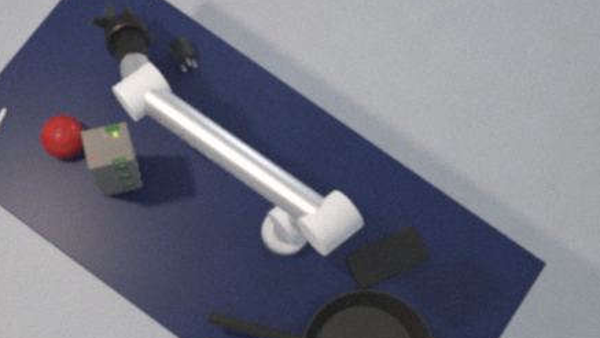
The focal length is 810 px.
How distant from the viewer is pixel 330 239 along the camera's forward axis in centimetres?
113.7

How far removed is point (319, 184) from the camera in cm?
152.4

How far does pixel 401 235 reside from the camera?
1.514 metres

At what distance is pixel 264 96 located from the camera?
1549 millimetres

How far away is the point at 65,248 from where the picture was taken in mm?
1436

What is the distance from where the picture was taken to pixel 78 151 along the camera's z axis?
1448 millimetres

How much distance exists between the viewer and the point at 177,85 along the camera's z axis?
1532 millimetres

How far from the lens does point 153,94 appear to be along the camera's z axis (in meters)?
1.225

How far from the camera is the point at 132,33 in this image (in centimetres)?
132.6
